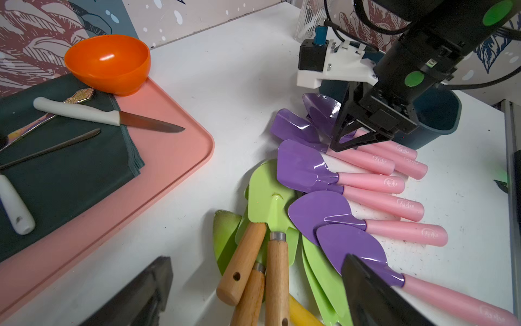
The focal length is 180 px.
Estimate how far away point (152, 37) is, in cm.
43.6
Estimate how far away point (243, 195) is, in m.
0.255
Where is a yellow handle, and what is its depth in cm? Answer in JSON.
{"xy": [302, 313], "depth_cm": 17.5}
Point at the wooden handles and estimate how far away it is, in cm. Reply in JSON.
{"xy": [278, 271], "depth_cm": 18.1}
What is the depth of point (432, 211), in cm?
28.5
